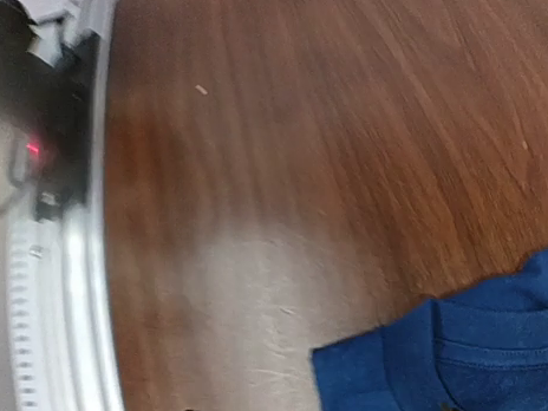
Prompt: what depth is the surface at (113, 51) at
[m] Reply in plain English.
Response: Seen from the camera, the surface at (113, 51) lies at a depth of 0.32 m.

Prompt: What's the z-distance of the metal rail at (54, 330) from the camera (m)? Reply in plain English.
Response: The metal rail at (54, 330) sits 0.26 m from the camera.

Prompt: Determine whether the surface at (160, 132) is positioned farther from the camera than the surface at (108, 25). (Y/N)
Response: N

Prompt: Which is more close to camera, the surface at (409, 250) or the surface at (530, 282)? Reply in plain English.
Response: Comparing the surface at (409, 250) with the surface at (530, 282), the nearer to the camera is the surface at (530, 282).

